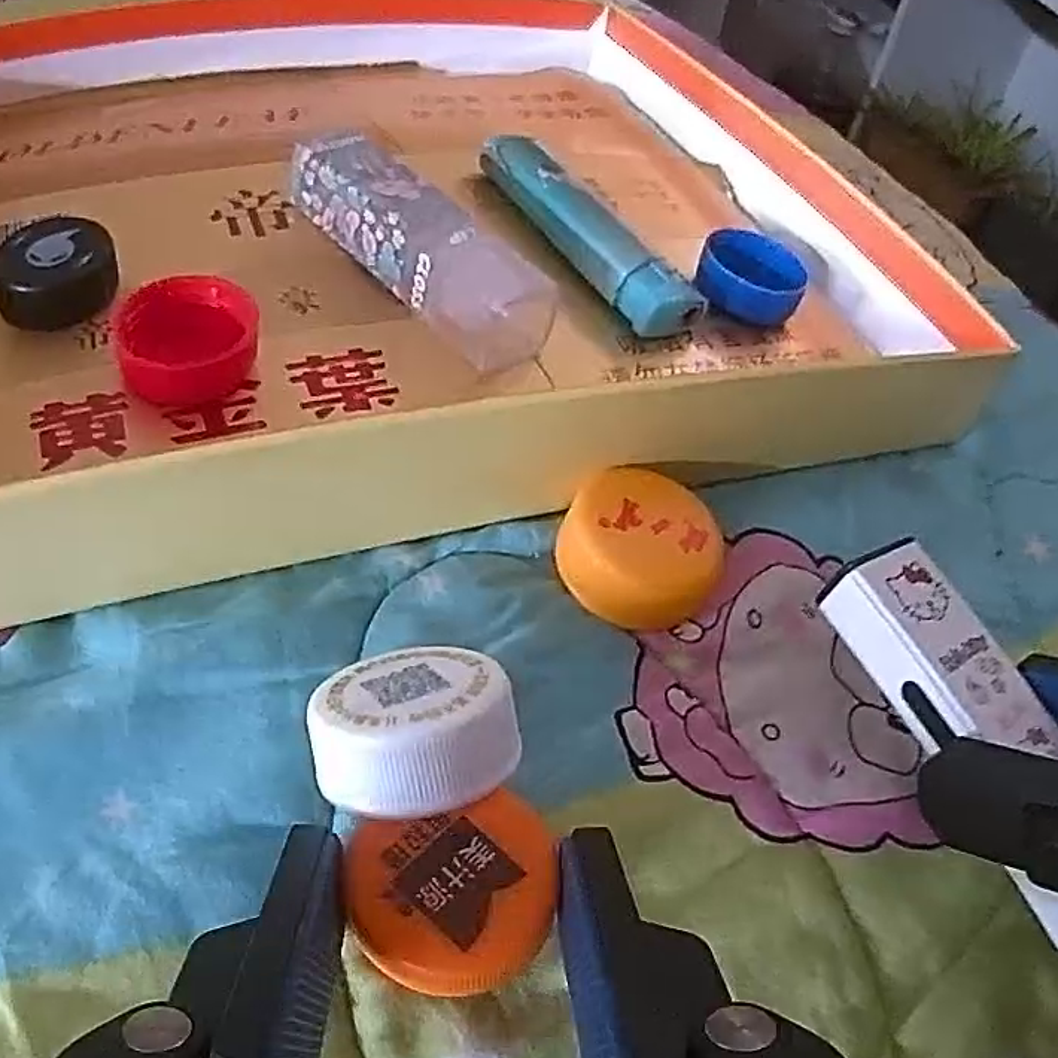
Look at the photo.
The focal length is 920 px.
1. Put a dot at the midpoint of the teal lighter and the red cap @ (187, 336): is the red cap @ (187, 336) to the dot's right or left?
Left
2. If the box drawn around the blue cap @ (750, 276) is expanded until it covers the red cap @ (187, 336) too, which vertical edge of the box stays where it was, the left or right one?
Right
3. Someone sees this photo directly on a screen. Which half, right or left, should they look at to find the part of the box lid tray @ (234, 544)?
Left
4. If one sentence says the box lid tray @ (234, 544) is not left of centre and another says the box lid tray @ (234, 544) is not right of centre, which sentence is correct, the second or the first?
The second
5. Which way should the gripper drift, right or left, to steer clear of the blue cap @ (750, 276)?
Left
